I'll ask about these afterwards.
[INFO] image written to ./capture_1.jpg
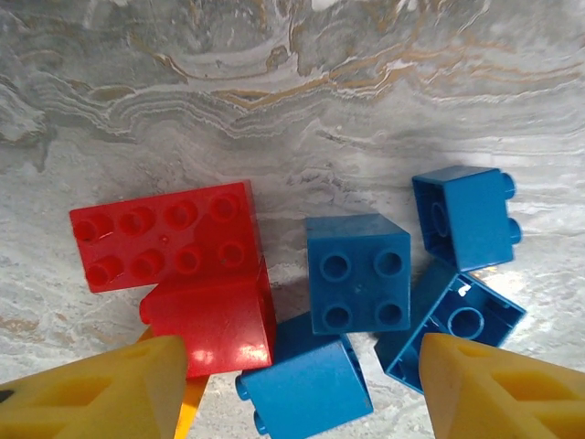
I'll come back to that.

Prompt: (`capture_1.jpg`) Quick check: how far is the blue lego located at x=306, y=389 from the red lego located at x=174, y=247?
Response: That's roughly 7 cm.

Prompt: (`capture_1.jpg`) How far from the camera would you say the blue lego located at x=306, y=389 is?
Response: The camera is 12 cm from the blue lego located at x=306, y=389.

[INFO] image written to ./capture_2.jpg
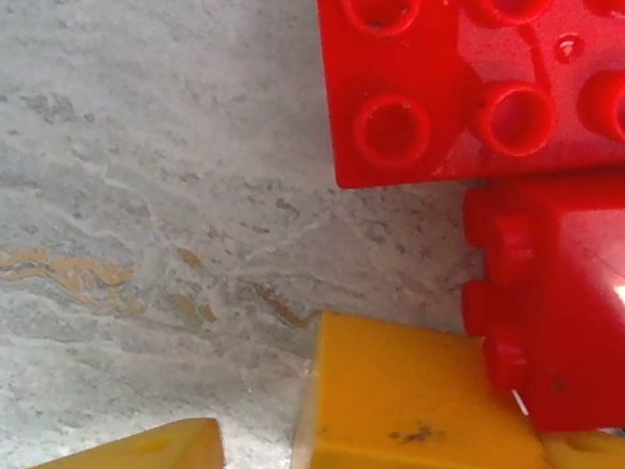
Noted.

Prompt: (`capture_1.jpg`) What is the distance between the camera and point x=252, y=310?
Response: About 12 cm from the camera.

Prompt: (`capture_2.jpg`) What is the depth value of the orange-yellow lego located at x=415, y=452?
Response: Depth: 7 cm.

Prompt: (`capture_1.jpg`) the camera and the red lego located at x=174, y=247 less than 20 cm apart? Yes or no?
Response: Yes

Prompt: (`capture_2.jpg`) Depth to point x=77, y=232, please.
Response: Depth: 10 cm.

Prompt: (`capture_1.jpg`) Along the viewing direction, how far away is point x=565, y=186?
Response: Looks like 14 cm.

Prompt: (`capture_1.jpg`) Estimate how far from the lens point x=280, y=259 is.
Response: Close to 15 cm.

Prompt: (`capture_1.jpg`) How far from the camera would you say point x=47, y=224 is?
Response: The camera is 15 cm from point x=47, y=224.

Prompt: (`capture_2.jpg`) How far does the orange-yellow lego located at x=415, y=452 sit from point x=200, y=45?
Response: Best guess: 7 cm.

